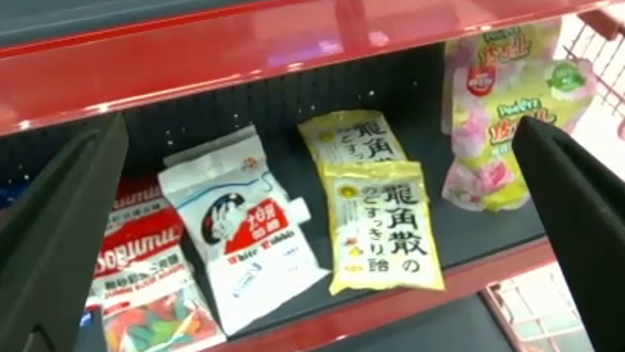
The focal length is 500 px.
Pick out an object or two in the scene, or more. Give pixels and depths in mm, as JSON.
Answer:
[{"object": "snack bags", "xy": [377, 215], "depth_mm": 644}]

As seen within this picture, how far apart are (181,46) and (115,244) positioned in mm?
402

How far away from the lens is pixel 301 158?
0.724 meters

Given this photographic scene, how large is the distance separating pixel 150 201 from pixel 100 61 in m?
0.429

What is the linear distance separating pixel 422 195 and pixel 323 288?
0.183m

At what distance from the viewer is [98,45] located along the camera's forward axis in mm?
231

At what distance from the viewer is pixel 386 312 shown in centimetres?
61.6

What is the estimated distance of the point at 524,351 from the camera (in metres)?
0.951

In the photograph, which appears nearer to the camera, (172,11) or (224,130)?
(172,11)

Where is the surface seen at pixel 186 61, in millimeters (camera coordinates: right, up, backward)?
(-64, 57, -246)

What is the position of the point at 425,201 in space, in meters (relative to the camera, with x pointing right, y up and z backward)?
(0.144, -0.033, -0.664)

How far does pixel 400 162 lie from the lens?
2.313 ft

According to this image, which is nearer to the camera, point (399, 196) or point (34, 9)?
point (34, 9)

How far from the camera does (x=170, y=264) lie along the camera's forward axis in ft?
1.845

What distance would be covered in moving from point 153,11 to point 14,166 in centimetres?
49.9

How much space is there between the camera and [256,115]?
72.1 centimetres

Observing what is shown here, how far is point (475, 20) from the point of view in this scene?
29.0 centimetres

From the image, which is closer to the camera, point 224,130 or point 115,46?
point 115,46
